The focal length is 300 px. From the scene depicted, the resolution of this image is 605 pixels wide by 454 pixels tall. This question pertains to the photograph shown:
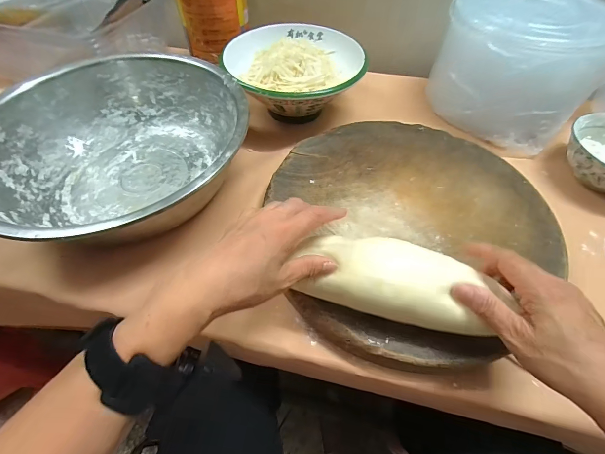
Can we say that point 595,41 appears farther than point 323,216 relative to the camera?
Yes

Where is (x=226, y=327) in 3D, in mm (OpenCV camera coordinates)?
(-85, 112, 341)

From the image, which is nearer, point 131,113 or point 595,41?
point 595,41

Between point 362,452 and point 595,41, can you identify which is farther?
point 362,452

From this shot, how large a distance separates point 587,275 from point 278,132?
50.2cm

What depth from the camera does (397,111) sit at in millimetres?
632

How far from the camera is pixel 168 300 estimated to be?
8.38 inches

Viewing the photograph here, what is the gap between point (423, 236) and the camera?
362 millimetres

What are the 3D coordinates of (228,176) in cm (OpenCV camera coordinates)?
(-11.1, -7.6, 45.6)

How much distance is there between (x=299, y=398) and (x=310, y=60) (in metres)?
0.88

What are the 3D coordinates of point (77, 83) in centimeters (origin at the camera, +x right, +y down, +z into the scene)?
(-35.1, -22.4, 47.4)

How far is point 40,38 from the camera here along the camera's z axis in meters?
0.55

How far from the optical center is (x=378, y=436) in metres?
0.82

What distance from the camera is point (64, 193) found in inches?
17.68

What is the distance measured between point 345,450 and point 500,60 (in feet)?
3.16

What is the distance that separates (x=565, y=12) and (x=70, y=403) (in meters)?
0.73

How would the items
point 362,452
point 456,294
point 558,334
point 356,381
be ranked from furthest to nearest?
point 362,452
point 356,381
point 456,294
point 558,334

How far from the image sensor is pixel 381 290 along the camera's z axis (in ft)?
0.86

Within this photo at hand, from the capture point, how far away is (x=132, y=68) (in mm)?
484

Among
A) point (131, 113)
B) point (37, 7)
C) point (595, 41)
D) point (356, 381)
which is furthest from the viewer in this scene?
point (37, 7)

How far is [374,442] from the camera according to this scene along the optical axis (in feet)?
2.70

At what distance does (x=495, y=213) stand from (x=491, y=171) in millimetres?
73

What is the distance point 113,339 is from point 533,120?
24.33 inches
